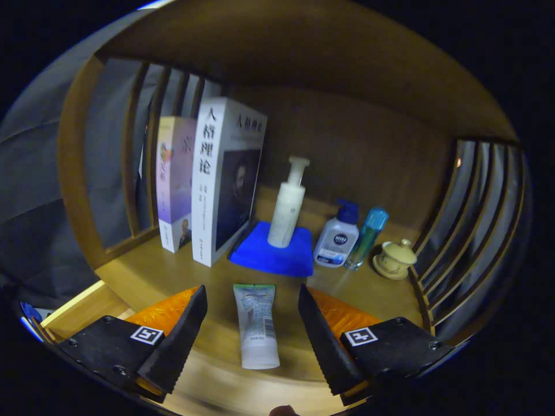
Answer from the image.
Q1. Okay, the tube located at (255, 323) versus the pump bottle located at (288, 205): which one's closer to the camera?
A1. the tube

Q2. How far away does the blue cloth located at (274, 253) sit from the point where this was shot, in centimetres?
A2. about 29.9 centimetres

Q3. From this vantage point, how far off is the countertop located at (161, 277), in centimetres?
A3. about 21.9 centimetres

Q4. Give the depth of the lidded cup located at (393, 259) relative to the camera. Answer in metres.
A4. about 0.287 metres

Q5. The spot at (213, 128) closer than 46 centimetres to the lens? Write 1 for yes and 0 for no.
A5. 1

